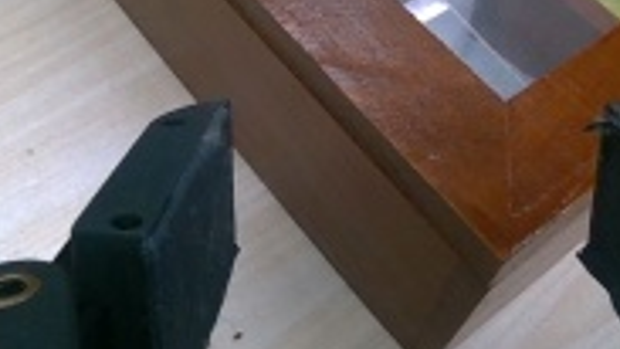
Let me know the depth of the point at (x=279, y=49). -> The camera is separated from the point at (x=279, y=49) by 14.1 cm.
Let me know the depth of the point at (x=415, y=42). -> The camera is separated from the point at (x=415, y=42) by 13.6 cm.
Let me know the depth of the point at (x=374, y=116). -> The camera is separated from the point at (x=374, y=116) by 12.7 cm.
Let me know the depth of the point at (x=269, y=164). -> The camera is separated from the point at (x=269, y=164) by 17.6 cm.
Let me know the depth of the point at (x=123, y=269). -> The camera is separated from the point at (x=123, y=269) by 7.1 cm.
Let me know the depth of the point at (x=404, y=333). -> The camera is separated from the point at (x=404, y=333) by 16.1 cm.
